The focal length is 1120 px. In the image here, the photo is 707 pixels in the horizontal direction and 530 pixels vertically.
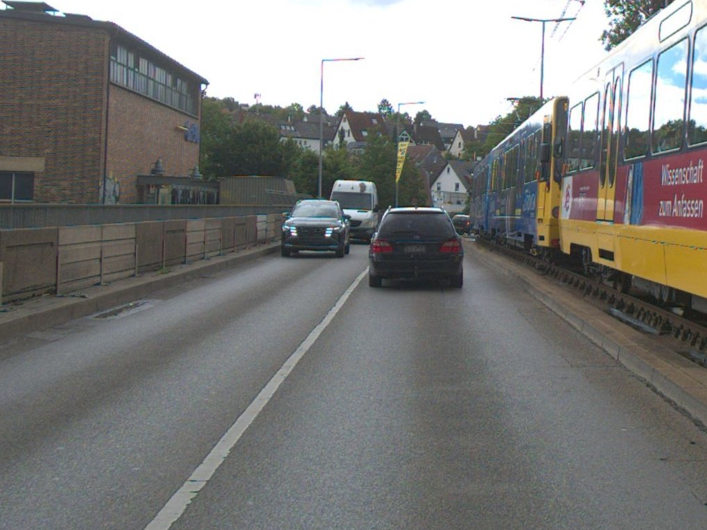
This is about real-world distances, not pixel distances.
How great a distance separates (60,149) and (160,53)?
10.6m

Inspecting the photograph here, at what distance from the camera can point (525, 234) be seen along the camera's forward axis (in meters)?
28.1

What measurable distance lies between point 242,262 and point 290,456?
21313 mm

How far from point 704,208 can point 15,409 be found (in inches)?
239

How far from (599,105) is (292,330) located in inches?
233

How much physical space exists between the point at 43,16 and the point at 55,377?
49200mm

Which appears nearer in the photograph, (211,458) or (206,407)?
(211,458)

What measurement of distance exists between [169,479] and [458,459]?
177cm

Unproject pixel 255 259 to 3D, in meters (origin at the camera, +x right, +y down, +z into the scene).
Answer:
(-2.64, -0.16, 30.79)

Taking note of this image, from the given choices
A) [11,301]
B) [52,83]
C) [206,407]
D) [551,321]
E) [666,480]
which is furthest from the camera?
[52,83]

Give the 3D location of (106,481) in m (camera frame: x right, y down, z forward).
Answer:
(-1.39, 1.17, 6.59)

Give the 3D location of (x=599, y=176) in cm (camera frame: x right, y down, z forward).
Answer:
(363, -124, 1625)

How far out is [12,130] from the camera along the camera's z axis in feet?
169

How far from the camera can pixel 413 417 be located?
8.42 meters

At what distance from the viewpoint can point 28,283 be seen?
14.5m

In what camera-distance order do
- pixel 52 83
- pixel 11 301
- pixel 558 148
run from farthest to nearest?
pixel 52 83 > pixel 558 148 > pixel 11 301

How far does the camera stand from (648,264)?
12604 mm

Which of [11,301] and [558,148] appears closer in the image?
[11,301]

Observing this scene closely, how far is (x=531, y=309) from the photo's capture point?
16.9 meters

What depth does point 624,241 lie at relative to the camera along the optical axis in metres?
14.0

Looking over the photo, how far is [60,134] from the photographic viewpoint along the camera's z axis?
51333 millimetres

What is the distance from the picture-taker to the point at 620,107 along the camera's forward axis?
14.8m

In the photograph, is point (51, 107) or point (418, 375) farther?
point (51, 107)
